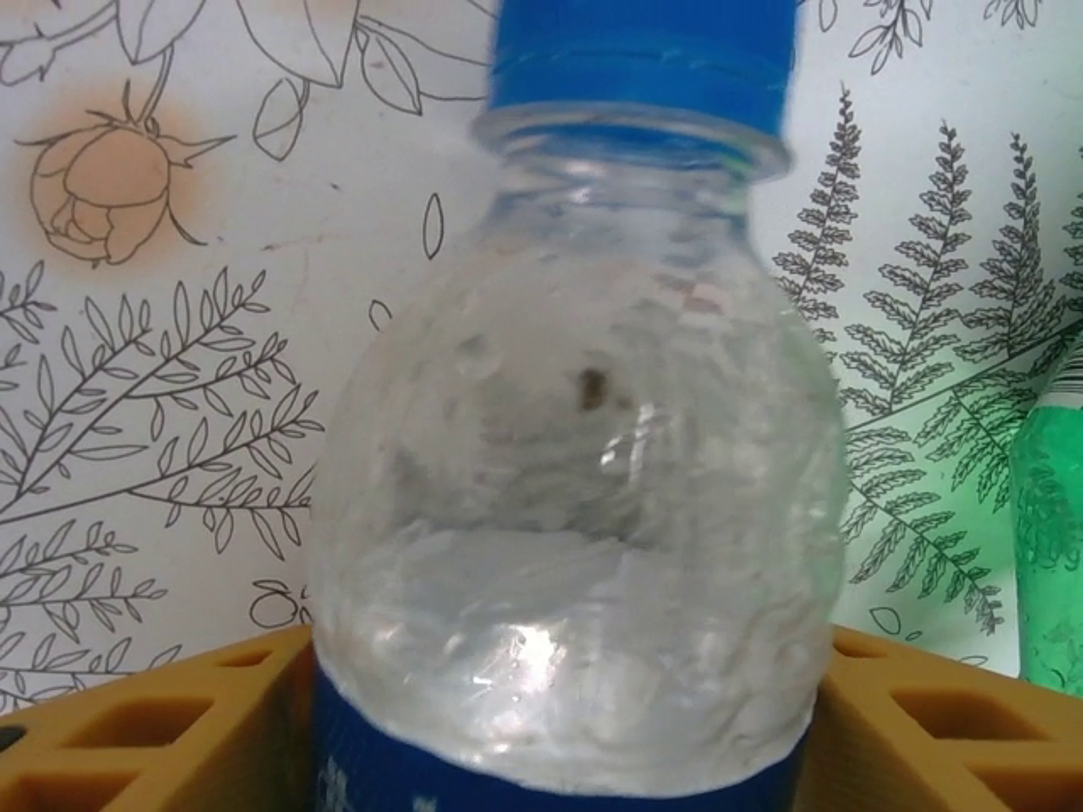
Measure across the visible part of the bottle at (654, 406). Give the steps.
True size ≈ 7.9 cm
Opposite edges: (337, 406), (838, 406)
Size in pixels = 838 - 337 = 501 px
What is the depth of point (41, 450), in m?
0.094
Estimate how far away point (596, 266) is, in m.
0.076
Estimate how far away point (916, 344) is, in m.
0.110
